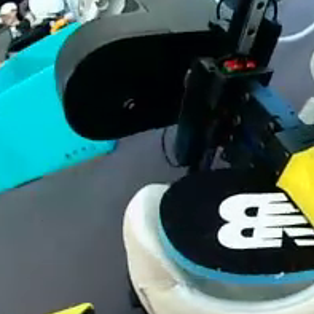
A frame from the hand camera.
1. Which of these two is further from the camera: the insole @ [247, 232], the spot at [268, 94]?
The spot at [268, 94].
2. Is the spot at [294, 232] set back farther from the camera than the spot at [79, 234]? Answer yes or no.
No.
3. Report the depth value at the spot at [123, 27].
Approximately 15.4 cm.
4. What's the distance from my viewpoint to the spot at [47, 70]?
Approximately 38.0 cm.
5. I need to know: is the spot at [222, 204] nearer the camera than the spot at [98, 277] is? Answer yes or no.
Yes.
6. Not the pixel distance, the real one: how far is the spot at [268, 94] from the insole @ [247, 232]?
Approximately 7.0 cm.
